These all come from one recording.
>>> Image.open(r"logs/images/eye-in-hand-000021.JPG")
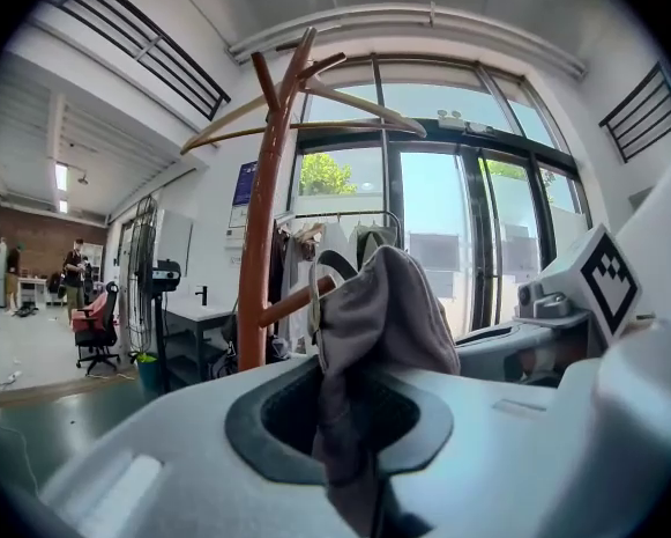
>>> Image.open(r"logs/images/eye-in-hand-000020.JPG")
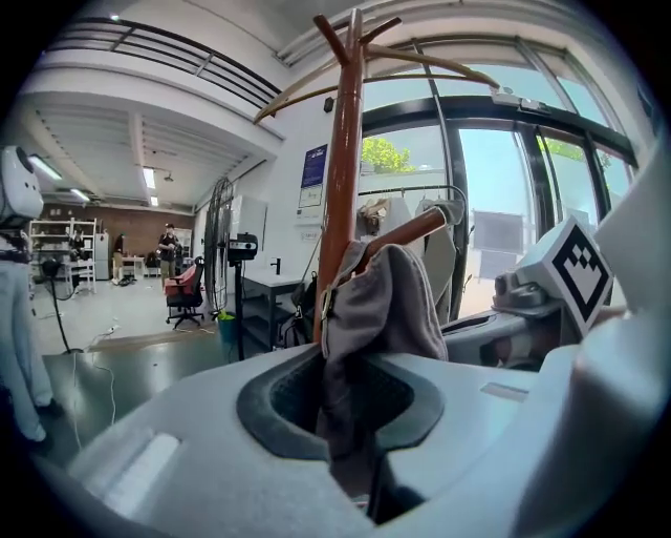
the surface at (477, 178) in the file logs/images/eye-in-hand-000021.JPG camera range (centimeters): 124
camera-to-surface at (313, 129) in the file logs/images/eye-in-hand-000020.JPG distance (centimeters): 140
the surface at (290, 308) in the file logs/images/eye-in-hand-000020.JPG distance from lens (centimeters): 156
